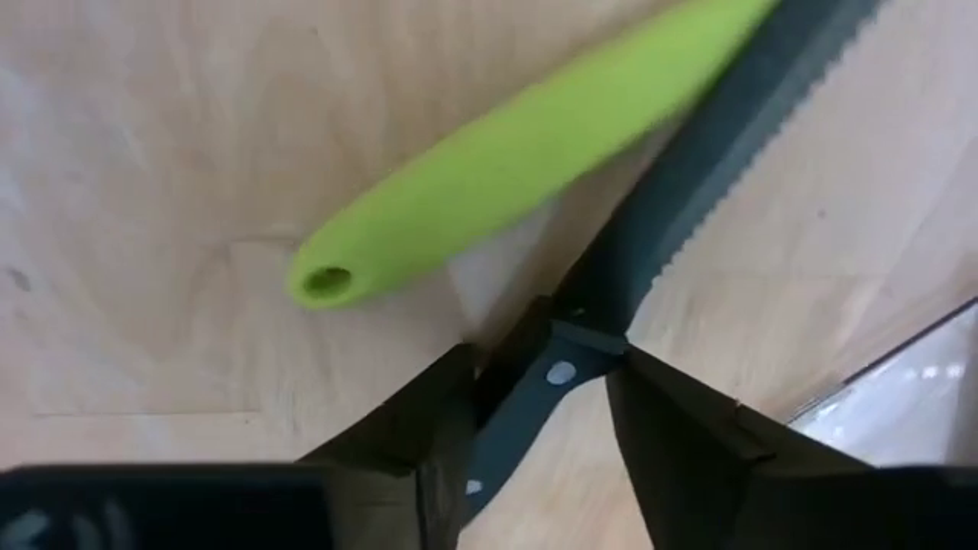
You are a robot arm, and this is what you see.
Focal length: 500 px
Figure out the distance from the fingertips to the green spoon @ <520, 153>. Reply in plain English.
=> The fingertips are 5.1 centimetres from the green spoon @ <520, 153>.
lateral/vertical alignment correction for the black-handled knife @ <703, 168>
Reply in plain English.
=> Slide 2.4 centimetres right and 4.4 centimetres up.
